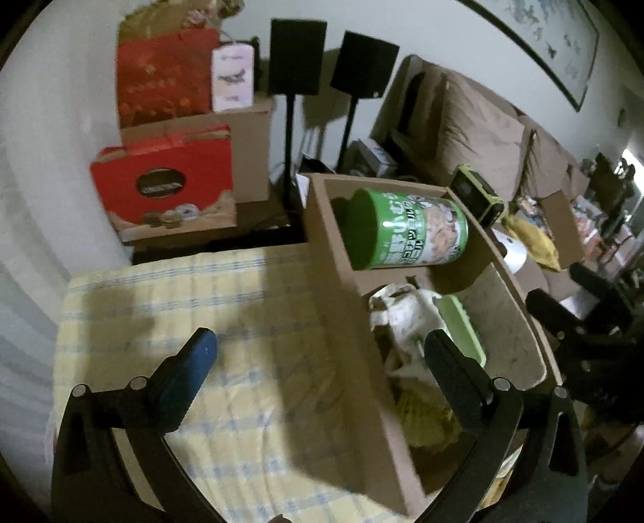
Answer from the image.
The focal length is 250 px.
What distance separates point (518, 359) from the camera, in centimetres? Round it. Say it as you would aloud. Twenty-one centimetres.
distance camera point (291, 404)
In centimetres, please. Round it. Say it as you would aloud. Twenty-one centimetres.
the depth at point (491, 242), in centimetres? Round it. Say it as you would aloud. Twenty-eight centimetres.
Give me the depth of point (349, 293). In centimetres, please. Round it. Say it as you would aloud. Twenty centimetres.
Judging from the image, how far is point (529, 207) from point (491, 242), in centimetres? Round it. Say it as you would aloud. Eighty-five centimetres.
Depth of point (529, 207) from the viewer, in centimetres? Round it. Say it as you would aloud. Seventy-seven centimetres.
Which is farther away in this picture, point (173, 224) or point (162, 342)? Point (173, 224).
